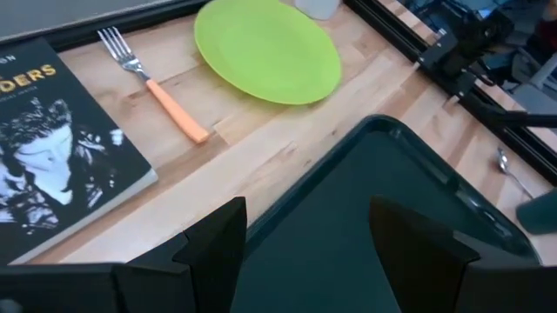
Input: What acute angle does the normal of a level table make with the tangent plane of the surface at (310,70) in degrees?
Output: 84°
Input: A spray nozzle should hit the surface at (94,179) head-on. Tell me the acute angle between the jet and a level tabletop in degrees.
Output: 79°
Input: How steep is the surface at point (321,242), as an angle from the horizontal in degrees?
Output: 1°
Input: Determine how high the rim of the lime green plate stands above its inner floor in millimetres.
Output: 14 mm
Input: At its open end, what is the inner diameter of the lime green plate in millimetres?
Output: 236 mm
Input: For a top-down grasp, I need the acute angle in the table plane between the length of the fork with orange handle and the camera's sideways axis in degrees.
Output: 45°
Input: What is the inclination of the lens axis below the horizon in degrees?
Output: 54°
